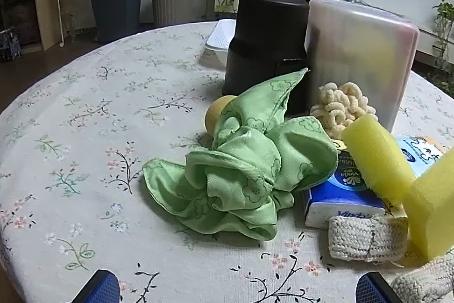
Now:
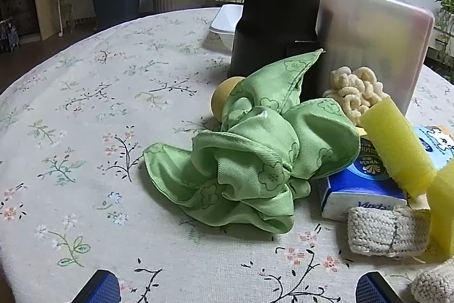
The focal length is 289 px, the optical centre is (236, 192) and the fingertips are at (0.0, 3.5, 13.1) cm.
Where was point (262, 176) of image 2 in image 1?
[246, 189]
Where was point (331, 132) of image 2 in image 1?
[311, 148]
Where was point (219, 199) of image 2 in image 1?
[210, 210]
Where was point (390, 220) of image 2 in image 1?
[367, 228]
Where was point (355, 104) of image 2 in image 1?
[340, 119]
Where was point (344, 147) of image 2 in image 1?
[324, 161]
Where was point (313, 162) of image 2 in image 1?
[294, 175]
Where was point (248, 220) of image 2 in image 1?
[236, 228]
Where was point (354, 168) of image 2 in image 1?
[334, 179]
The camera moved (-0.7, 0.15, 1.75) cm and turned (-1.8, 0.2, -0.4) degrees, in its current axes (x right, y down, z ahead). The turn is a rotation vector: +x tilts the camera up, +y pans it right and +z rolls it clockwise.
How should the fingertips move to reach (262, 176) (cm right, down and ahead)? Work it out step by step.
Match in image 1: (246, 189)
Lens distortion: small
Without the rotation = (246, 189) rotated by (1.8, -0.2, 0.4) degrees = (245, 180)
Disparity in x = 245 - 262 = -17 px
Pixels from centre = 245 - 236 = 9 px
Depth = (focal length * move right - pixels from centre * move ahead) / disparity = (289 * (-0.7) - 9 * 1.75) / (-17) = (-202.3 - 15.75) / (-17) = -218.05 / (-17) = 12.8 cm
Right of the camera = (x - centre x) * depth / focal length = (262 - 236) * 12.8 / 289 = 1.2 cm
Down from the camera = (y - centre y) * depth / focal length = (176 - 192) * 12.8 / 289 = -0.7 cm
Offset = (right, down, depth) - fingertips = (1.2, -0.7, 12.8) - (0.0, 3.5, 13.1) = (1.2, -4.2, -0.3) cm
Between the fingers? no
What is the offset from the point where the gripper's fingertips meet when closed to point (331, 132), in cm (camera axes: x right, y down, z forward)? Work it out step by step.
Match in image 1: (311, 148)
Lens distortion: too large to triangulate
Depth by eye ≈ 14.5 cm
Right of the camera ≈ 5.0 cm
Down from the camera ≈ -3.2 cm
Offset = (right, down, depth) - fingertips = (5.0, -3.2, 14.5) - (0.0, 3.5, 13.1) = (5.0, -6.7, 1.4) cm
Between the fingers? no
